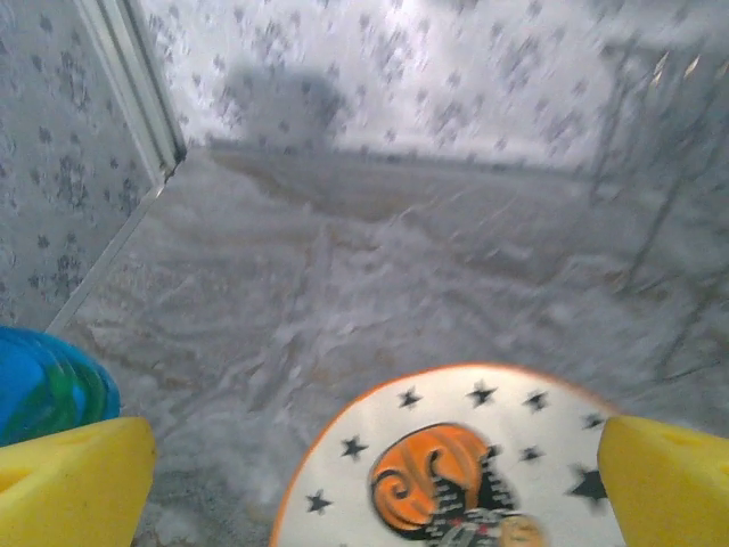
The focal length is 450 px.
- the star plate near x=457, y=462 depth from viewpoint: 25.4 cm
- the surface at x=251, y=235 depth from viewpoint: 39.5 cm
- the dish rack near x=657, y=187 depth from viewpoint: 44.7 cm
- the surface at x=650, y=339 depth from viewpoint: 32.4 cm
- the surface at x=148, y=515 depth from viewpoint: 24.4 cm
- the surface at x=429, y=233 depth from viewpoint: 39.7 cm
